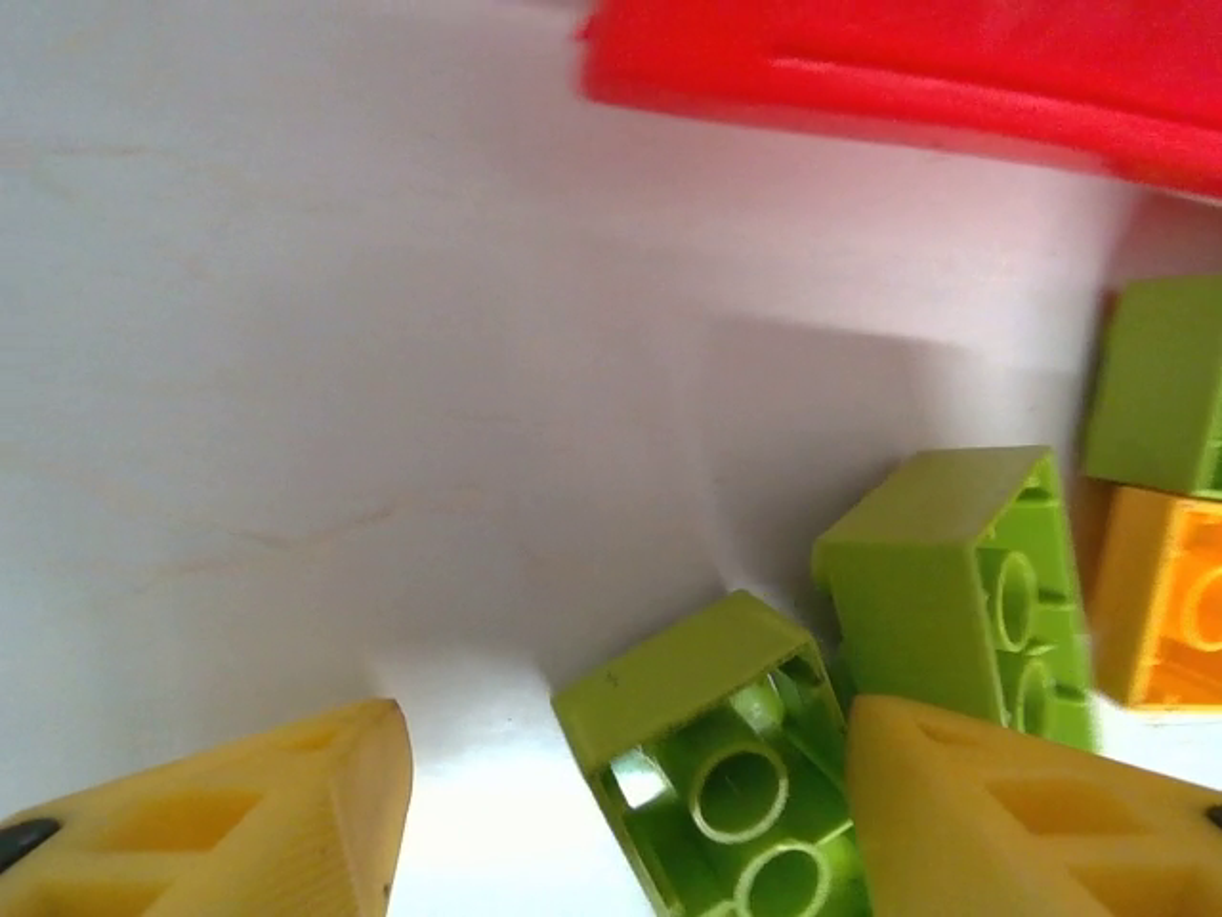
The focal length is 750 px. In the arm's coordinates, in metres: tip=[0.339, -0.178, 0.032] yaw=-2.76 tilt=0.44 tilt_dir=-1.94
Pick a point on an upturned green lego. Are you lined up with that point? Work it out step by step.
Upturned green lego: pixel (715, 765)
Spot straight below the gripper: (624, 737)
Offset right in the image: about 0.008 m
Offset up in the image: about 0.000 m
Image right, in the arm's axes = (cos(yaw), sin(yaw)) = (cos(-2.76), sin(-2.76)) = (-0.928, -0.372)
Image up, in the arm's axes = (-sin(yaw), cos(yaw)) = (0.372, -0.928)
Move = offset right * image right + offset up * image up = 0.008 * (-0.928, -0.372) + 0.000 * (0.372, -0.928) = (-0.007, -0.003) m
Target = tip + move = (0.339, -0.178) + (-0.007, -0.003) = (0.332, -0.181) m
Length of the move = sqrt((-0.007)^2 + (-0.003)^2) = 0.008 m
Lined up (within 0.02 m)? 0.008 < 0.02, so yes
